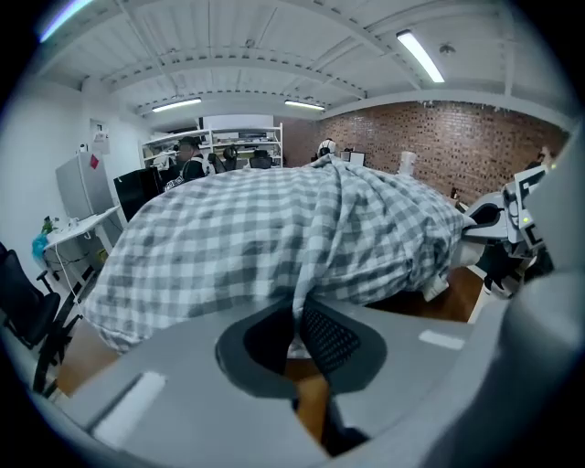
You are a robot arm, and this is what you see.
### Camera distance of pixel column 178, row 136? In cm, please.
approximately 223.1 centimeters

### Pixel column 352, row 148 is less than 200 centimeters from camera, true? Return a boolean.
false

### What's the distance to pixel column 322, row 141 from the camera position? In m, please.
approximately 3.974 meters

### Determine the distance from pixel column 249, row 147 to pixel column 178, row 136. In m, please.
approximately 1.754 meters

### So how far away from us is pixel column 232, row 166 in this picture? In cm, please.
approximately 126.2 centimeters

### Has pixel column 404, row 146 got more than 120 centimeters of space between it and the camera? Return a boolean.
true

